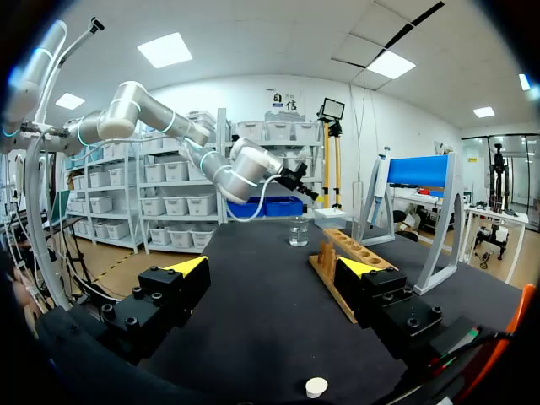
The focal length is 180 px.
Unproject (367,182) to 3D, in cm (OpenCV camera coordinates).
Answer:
(153.7, -23.7, 262.8)

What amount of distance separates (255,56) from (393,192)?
263.5 centimetres

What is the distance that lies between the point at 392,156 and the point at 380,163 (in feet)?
9.768

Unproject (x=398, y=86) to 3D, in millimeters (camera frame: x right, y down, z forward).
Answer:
(2230, -1972, 2116)

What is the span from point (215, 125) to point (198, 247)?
1589 mm

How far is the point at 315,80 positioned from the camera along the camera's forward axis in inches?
94.03

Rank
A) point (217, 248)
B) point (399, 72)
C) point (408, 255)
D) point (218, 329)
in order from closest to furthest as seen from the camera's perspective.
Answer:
point (218, 329) → point (408, 255) → point (217, 248) → point (399, 72)

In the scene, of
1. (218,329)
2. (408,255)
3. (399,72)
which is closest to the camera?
(218,329)

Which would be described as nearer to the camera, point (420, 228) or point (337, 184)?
point (337, 184)

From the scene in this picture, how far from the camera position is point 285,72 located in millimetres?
2258

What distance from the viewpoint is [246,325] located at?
218 mm

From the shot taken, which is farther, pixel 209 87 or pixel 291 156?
pixel 209 87

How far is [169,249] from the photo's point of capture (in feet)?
6.416

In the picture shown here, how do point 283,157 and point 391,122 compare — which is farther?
point 391,122

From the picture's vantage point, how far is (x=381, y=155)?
41.2 centimetres

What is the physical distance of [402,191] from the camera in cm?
189.2

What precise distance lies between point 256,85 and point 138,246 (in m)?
3.069

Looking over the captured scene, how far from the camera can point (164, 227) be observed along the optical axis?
2111mm

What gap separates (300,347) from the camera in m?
0.171

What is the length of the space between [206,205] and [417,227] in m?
3.285

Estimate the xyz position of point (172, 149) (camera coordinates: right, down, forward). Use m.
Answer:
(-1.214, -0.569, 1.841)

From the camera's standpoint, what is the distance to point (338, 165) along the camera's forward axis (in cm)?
214.9

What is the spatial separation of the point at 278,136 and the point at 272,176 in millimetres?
1466
